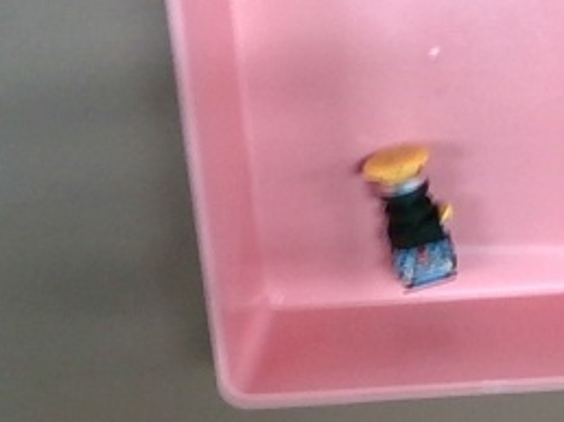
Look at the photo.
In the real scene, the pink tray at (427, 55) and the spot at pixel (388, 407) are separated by 22.8 centimetres, point to point.
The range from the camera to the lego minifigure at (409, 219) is 48.0 centimetres.
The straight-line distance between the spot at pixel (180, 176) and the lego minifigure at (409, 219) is 13.9 centimetres.
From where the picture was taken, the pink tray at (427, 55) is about 47.5 centimetres away.
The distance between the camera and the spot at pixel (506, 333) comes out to 47.2 centimetres.
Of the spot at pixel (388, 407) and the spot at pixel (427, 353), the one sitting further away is the spot at pixel (388, 407).
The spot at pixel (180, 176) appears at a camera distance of 51.4 centimetres.
